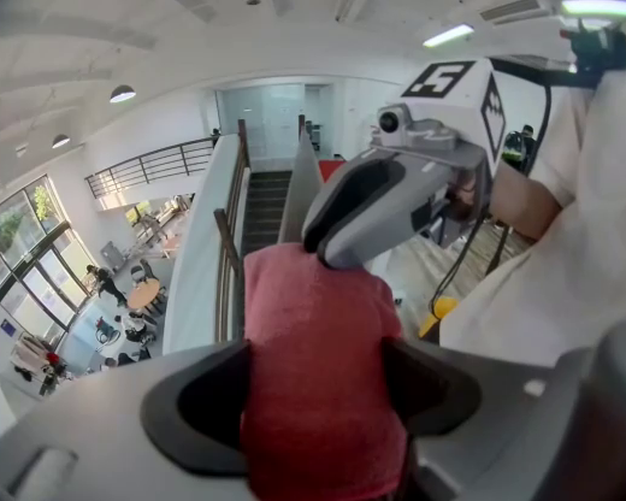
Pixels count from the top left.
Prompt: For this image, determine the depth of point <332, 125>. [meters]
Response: Maybe 4.26 m.

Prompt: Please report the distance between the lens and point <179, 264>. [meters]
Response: Somewhere near 1.58 m.

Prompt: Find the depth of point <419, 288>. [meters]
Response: The depth is 1.19 m.

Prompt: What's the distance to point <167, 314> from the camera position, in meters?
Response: I'd say 1.38 m.

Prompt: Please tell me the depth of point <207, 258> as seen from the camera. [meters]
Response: Point <207, 258> sits about 2.10 m away.

